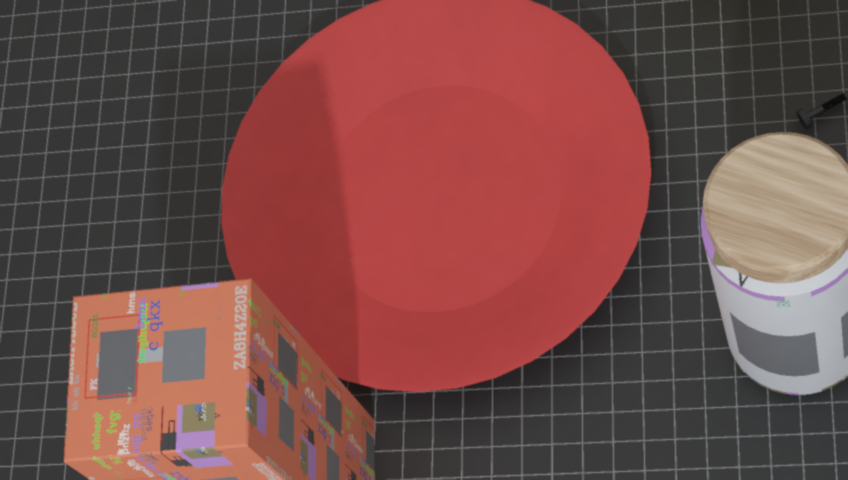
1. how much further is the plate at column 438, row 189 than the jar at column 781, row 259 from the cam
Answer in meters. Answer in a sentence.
Compared with the jar at column 781, row 259, the plate at column 438, row 189 is farther from the lens by 0.209 m.
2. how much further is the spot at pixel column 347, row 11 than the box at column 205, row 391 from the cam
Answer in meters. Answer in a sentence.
Compared with the box at column 205, row 391, the spot at pixel column 347, row 11 is farther from the lens by 0.270 m.
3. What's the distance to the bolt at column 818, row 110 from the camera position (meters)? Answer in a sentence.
The image puts the bolt at column 818, row 110 at a depth of 0.879 m.
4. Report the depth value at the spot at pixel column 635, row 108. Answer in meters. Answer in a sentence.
The spot at pixel column 635, row 108 has a depth from the camera of 0.884 m.
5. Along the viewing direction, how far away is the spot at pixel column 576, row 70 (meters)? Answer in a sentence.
The image puts the spot at pixel column 576, row 70 at a depth of 0.905 m.
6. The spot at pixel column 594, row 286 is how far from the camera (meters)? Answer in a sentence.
From the viewpoint of this photo, the spot at pixel column 594, row 286 is 0.857 m away.
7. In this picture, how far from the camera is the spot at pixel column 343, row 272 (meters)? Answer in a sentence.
From the lens, the spot at pixel column 343, row 272 is about 0.906 m away.
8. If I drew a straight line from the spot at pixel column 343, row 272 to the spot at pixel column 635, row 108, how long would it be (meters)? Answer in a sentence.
The spot at pixel column 635, row 108 lies at a distance from the spot at pixel column 343, row 272 of about 0.159 m.
